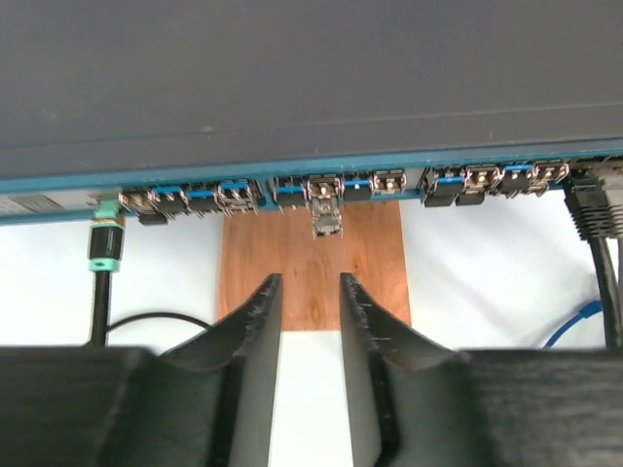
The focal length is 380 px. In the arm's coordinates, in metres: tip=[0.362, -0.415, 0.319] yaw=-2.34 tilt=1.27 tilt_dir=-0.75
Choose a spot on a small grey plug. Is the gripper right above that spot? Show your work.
Small grey plug: at (326, 217)
Going straight down, the gripper lands at: (326, 352)
Error right in the picture ≈ 0.006 m
Error up in the picture ≈ 0.032 m
Picture right, in the arm's axes = (cos(yaw), sin(yaw)) = (cos(-2.34), sin(-2.34)) = (-0.696, -0.718)
Picture up, in the arm's axes = (-sin(yaw), cos(yaw)) = (0.718, -0.696)
Move = error right * picture right + error up * picture up = 0.006 * (-0.696, -0.718) + 0.032 * (0.718, -0.696) = (0.019, -0.027) m
Target = tip + move = (0.362, -0.415) + (0.019, -0.027) = (0.381, -0.442) m
Length of the move = sqrt(0.019^2 + (-0.027)^2) = 0.033 m
Lined up (within 0.02 m)? 0.033 >= 0.02, so no
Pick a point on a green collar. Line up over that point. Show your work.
Green collar: at (104, 264)
Going straight down, the gripper lands at: (326, 352)
Error right in the picture ≈ -0.093 m
Error up in the picture ≈ 0.013 m
Picture right, in the arm's axes = (cos(yaw), sin(yaw)) = (cos(-2.34), sin(-2.34)) = (-0.696, -0.718)
Picture up, in the arm's axes = (-sin(yaw), cos(yaw)) = (0.718, -0.696)
Move = error right * picture right + error up * picture up = -0.093 * (-0.696, -0.718) + 0.013 * (0.718, -0.696) = (0.074, 0.058) m
Target = tip + move = (0.362, -0.415) + (0.074, 0.058) = (0.436, -0.357) m
Length of the move = sqrt(0.074^2 + 0.058^2) = 0.094 m
Lined up already (within 0.02 m)? 0.094 >= 0.02, so no
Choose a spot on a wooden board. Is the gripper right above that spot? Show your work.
Wooden board: at (311, 273)
Going straight down, the gripper lands at: (326, 352)
Error right in the picture ≈ -0.016 m
Error up in the picture ≈ 0.087 m
Picture right, in the arm's axes = (cos(yaw), sin(yaw)) = (cos(-2.34), sin(-2.34)) = (-0.696, -0.718)
Picture up, in the arm's axes = (-sin(yaw), cos(yaw)) = (0.718, -0.696)
Move = error right * picture right + error up * picture up = -0.016 * (-0.696, -0.718) + 0.087 * (0.718, -0.696) = (0.074, -0.049) m
Target = tip + move = (0.362, -0.415) + (0.074, -0.049) = (0.436, -0.464) m
Length of the move = sqrt(0.074^2 + (-0.049)^2) = 0.089 m
Lined up (within 0.02 m)? 0.089 >= 0.02, so no
